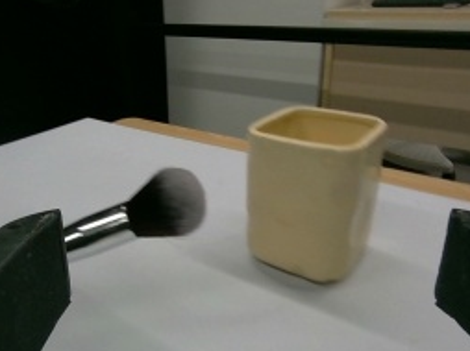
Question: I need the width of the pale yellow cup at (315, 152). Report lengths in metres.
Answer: Approximately 0.094 metres

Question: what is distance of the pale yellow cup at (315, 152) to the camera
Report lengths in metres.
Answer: Approximately 0.250 metres

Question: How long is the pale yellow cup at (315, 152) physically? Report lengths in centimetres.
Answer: Approximately 13.1 centimetres

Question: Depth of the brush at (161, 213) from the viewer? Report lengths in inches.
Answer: Approximately 7.6 inches

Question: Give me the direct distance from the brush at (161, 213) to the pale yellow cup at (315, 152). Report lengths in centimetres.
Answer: Approximately 11.0 centimetres

